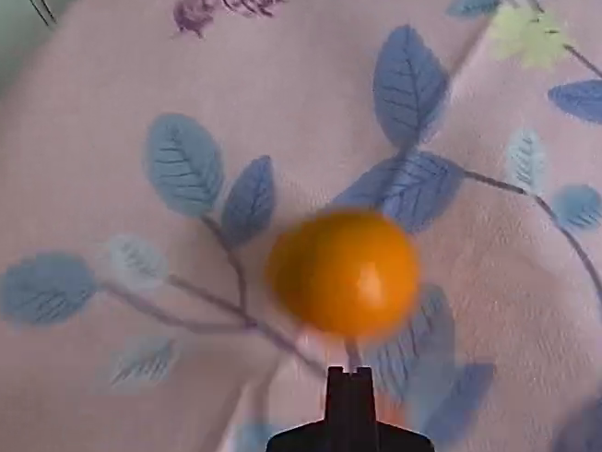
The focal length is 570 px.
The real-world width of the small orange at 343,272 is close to 3.9 centimetres.
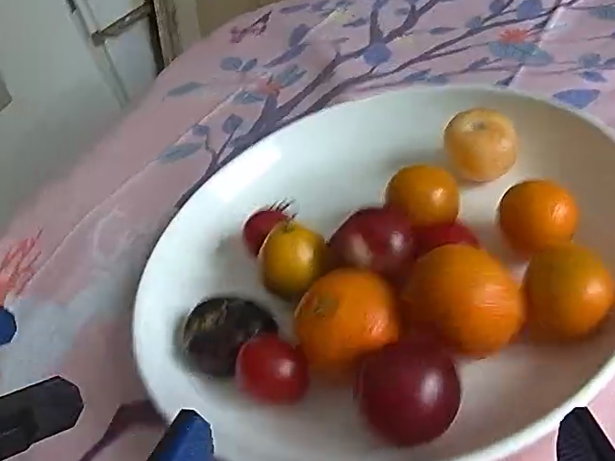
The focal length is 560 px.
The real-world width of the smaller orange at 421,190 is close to 3.5 centimetres.
